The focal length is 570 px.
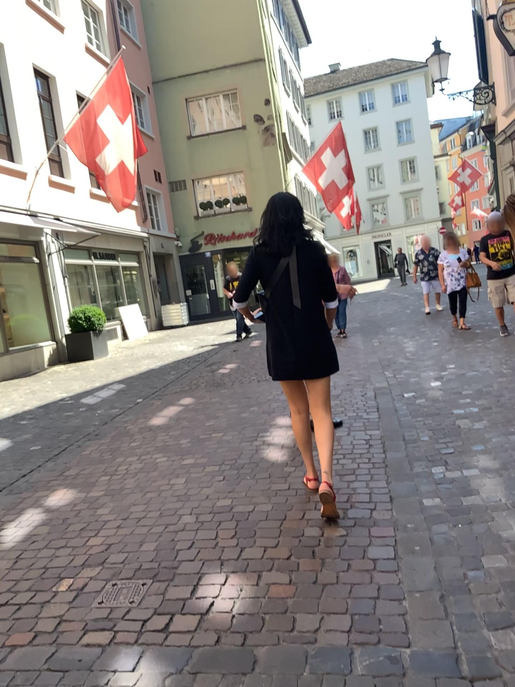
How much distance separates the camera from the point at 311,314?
3047 mm

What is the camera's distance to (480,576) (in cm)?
230

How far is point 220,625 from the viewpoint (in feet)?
7.12

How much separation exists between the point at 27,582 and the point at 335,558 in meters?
1.45

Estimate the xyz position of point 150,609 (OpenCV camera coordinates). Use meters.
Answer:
(-0.44, 1.09, 2.34)

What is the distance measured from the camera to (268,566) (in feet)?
8.40

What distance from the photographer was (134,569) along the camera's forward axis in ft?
8.84

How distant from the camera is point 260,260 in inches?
123

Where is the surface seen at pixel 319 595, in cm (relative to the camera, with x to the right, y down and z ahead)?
(24, 102, 230)

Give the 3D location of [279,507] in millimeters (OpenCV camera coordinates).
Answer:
(114, 924, 3203)

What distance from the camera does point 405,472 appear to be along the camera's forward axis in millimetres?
3535

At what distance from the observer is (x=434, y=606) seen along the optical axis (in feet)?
7.09

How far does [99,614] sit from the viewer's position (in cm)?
234

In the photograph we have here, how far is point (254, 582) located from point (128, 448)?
2615mm

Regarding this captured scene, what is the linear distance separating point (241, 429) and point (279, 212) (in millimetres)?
2470

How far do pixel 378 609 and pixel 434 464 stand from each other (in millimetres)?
1567
